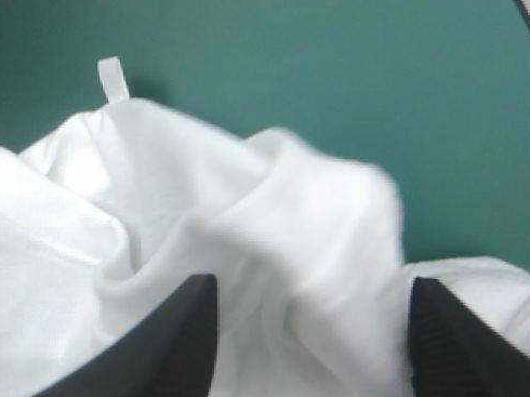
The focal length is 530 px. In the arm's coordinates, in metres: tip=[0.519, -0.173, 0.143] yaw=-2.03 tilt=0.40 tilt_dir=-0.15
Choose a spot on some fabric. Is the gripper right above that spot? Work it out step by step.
Fabric: at (56, 198)
Going straight down, the gripper lands at: (335, 266)
Gap right in the image ≈ -0.091 m
Gap up in the image ≈ 0.023 m
Image right, in the arm's axes = (cos(yaw), sin(yaw)) = (cos(-2.03), sin(-2.03)) = (-0.443, -0.896)
Image up, in the arm's axes = (-sin(yaw), cos(yaw)) = (0.896, -0.443)
Move = gap right × image right + gap up × image up = -0.091 × (-0.443, -0.896) + 0.023 × (0.896, -0.443) = (0.061, 0.071) m
Target = tip + move = (0.519, -0.173) + (0.061, 0.071) = (0.580, -0.102) m
Distance to move = √(0.061² + 0.071²) = 0.094 m
Lined up (within 0.02 m)? 0.094 ≥ 0.02, so no
